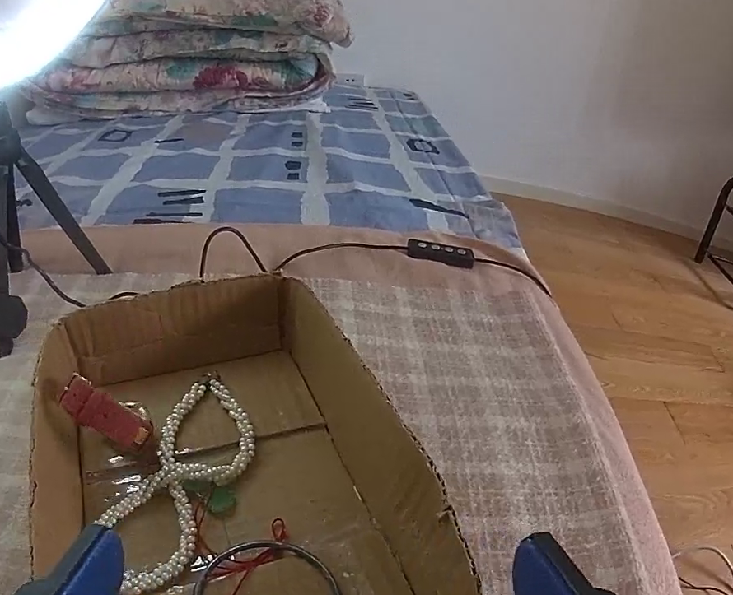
Operator: Checking: how far is the spot at pixel (472, 102) from my camera right now? No need to be exact.
Robot: 152 centimetres
Operator: What's the 3D distance the spot at pixel (302, 143) to the spot at pixel (266, 119)? No need to be exact.
Robot: 18 centimetres
Operator: Is the spot at pixel (97, 190) at a shallower depth than the spot at pixel (212, 338)? Return a boolean.
Robot: false
Operator: Estimate depth: the spot at pixel (266, 119). No need to be exact.
Robot: 97 centimetres
Operator: Depth to the spot at pixel (302, 143), please. No need to be exact.
Robot: 85 centimetres
Operator: Guess how far the spot at pixel (93, 139) is from the lens. No need to be exact.
Robot: 83 centimetres
Operator: What's the straight distance from the spot at pixel (472, 102) over to the spot at pixel (93, 139)? No need to be exact.
Robot: 113 centimetres
Operator: How far do you reckon the spot at pixel (335, 16) is from the spot at pixel (97, 190)? No need to be exact.
Robot: 60 centimetres
